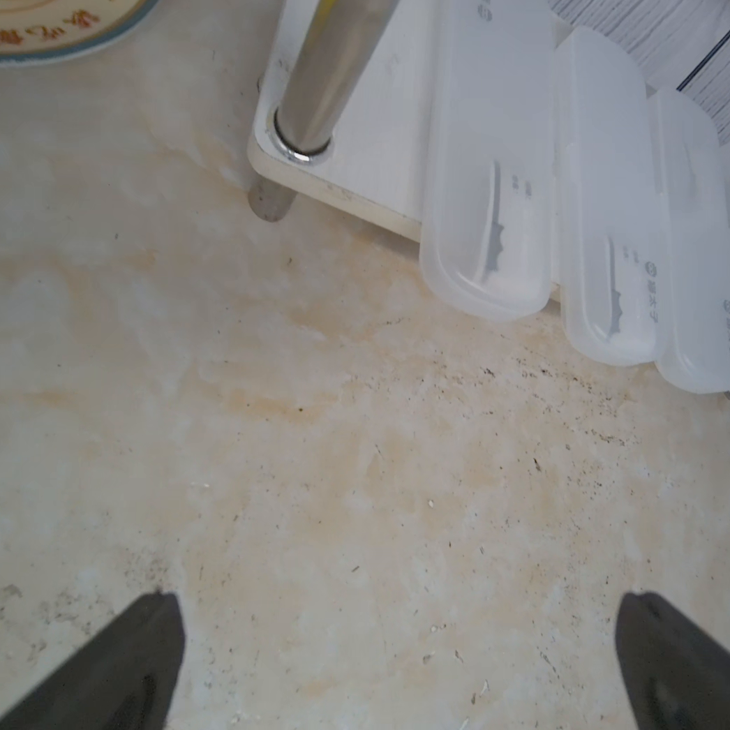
Query: How far does the plate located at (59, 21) sit to either side of the jaws?
1: right by 16 cm 2: left by 16 cm
Result: 2
Query: In gripper-forward terms, how far away is the plate from the tips?
1: 14 cm 2: 21 cm
Result: 2
Query: From the hand camera, give the plate's vertical offset from the gripper centerline.
1: up by 12 cm 2: down by 12 cm
Result: 1
